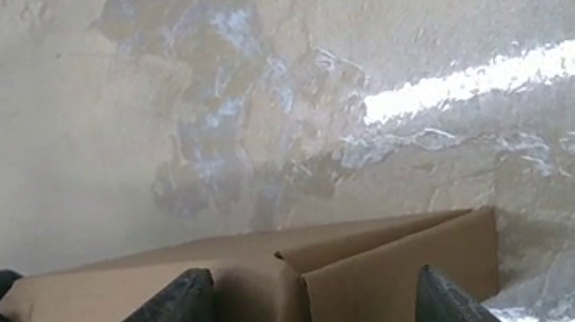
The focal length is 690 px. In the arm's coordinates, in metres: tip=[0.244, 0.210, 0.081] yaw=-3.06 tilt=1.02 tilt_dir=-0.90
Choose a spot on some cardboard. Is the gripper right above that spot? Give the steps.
Cardboard: at (314, 301)
Spot straight below the gripper: (315, 285)
Gap right in the picture ≈ 0.006 m
Gap up in the picture ≈ -0.001 m
Picture right, in the arm's axes = (cos(yaw), sin(yaw)) = (cos(-3.06), sin(-3.06)) = (-0.997, -0.082)
Picture up, in the arm's axes = (-sin(yaw), cos(yaw)) = (0.082, -0.997)
Move = gap right × picture right + gap up × picture up = 0.006 × (-0.997, -0.082) + (-0.001) × (0.082, -0.997) = (-0.006, 0.001) m
Goal = tip + move = (0.244, 0.210) + (-0.006, 0.001) = (0.238, 0.211) m
Length of the move = √((-0.006)² + 0.001²) = 0.006 m
Lined up (within 0.02 m)? 0.006 < 0.02, so yes
